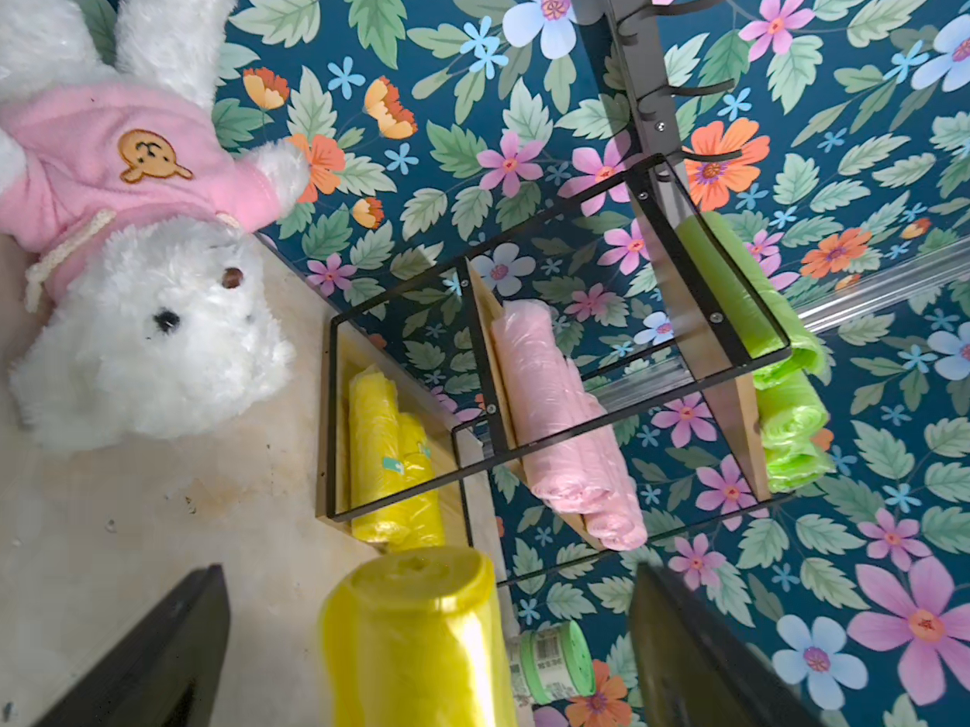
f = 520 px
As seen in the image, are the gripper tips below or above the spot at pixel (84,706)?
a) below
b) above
b) above
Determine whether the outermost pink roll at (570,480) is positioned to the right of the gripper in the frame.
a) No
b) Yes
b) Yes
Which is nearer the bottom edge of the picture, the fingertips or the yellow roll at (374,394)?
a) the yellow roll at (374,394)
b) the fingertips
b) the fingertips
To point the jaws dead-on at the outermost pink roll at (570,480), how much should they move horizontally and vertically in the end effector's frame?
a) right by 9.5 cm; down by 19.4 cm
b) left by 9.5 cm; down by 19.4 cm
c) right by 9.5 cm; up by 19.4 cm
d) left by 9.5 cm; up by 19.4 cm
a) right by 9.5 cm; down by 19.4 cm
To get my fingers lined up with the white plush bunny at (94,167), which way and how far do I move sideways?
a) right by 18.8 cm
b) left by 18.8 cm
b) left by 18.8 cm
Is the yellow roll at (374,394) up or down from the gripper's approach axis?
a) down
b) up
a) down
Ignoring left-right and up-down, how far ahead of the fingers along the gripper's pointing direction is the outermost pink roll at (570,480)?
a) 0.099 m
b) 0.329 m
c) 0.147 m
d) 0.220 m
d) 0.220 m
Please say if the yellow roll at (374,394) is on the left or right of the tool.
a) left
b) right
a) left
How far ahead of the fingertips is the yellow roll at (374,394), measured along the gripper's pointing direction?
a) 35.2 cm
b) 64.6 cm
a) 35.2 cm
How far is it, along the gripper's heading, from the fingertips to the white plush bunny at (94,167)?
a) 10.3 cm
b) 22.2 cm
b) 22.2 cm
